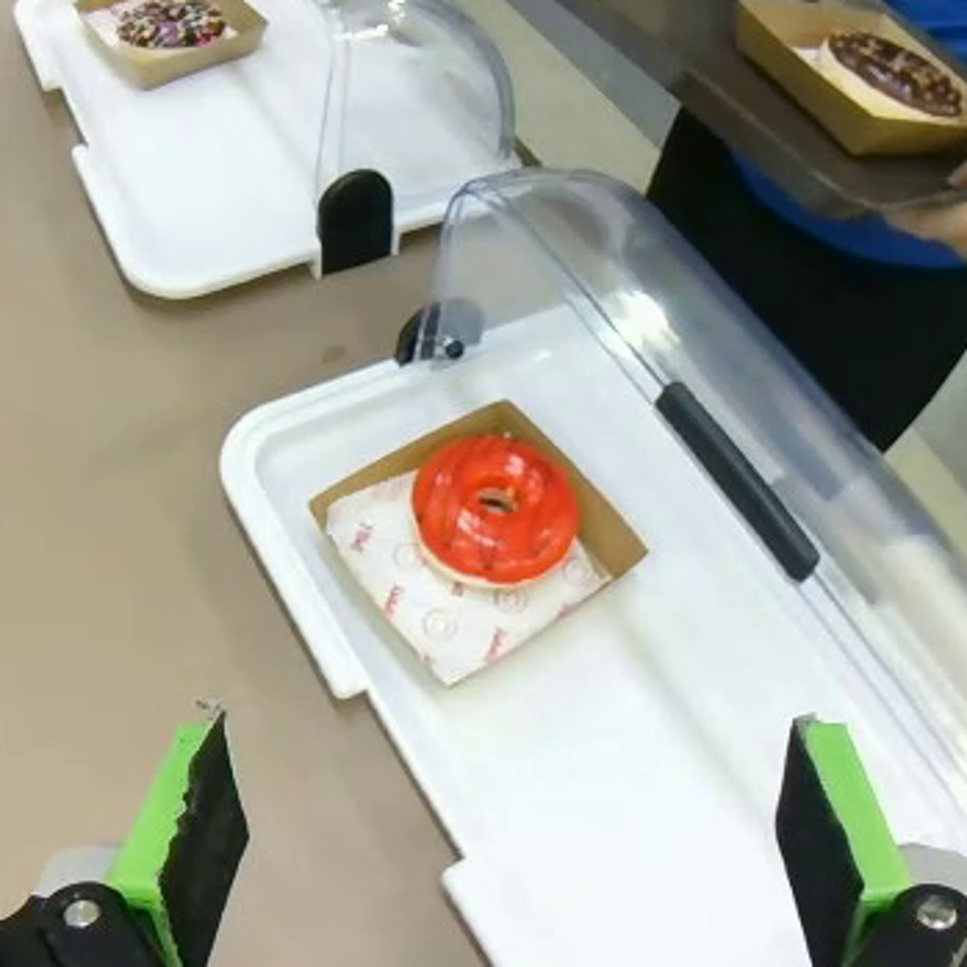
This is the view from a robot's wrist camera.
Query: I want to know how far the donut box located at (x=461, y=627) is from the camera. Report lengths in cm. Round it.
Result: about 53cm
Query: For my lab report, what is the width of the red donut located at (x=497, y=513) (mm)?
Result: about 89mm
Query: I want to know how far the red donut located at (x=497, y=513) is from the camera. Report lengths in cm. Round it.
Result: about 54cm
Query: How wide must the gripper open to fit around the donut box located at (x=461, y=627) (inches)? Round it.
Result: about 5in
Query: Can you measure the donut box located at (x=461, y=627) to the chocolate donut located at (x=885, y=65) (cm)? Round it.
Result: about 39cm
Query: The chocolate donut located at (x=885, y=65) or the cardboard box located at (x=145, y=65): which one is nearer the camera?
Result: the chocolate donut
